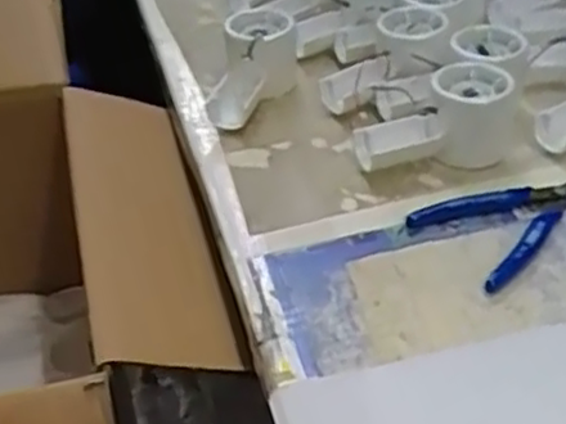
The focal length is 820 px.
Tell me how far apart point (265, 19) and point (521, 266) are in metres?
0.307

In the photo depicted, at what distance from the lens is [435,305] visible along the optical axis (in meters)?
0.494

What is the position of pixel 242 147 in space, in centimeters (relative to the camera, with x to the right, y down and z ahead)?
(-3.1, -5.0, 62.4)

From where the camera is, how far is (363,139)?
0.590 metres

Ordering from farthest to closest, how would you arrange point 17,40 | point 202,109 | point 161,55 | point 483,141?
point 17,40
point 161,55
point 202,109
point 483,141

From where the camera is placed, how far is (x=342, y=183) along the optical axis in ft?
1.904

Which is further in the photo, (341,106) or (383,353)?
(341,106)

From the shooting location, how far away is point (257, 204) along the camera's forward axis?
1.851 feet

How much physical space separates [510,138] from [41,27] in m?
0.477

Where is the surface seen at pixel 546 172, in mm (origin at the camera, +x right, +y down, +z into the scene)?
(188, -28, 589)

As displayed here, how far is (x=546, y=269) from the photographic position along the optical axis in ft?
1.671

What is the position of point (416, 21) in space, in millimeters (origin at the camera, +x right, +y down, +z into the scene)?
(109, -156, 669)

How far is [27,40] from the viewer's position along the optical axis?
2.684 feet

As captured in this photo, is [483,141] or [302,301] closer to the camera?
[302,301]

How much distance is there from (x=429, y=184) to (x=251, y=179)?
0.418 feet

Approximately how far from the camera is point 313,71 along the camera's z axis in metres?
0.717

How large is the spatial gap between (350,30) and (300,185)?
7.69 inches

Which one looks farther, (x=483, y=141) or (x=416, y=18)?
(x=416, y=18)

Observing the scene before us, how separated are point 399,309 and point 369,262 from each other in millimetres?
45

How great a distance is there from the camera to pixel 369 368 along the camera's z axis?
0.454 m

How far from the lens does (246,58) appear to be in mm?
651

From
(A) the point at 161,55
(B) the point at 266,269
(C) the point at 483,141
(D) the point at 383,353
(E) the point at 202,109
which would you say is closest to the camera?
(D) the point at 383,353

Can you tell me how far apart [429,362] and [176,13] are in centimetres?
52.8
